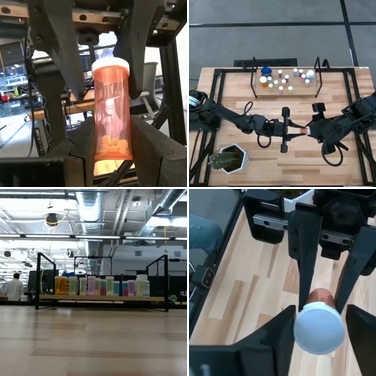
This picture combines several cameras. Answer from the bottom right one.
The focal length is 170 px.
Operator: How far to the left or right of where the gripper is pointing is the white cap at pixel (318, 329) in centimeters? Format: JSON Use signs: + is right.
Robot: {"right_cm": -0.4}
